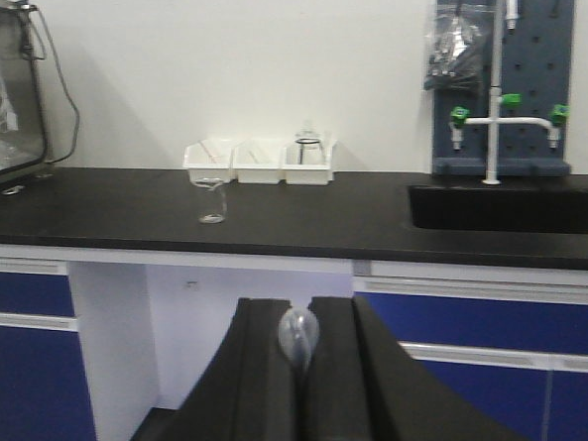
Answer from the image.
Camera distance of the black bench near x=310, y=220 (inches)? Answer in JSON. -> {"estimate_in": 44.5}
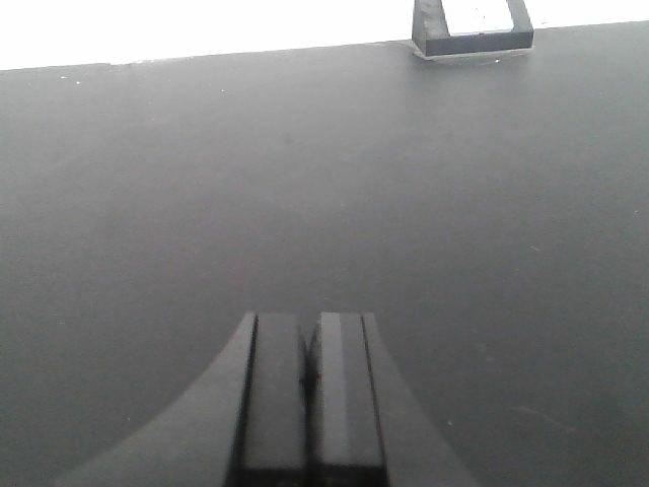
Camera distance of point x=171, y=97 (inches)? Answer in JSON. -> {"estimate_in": 25.4}
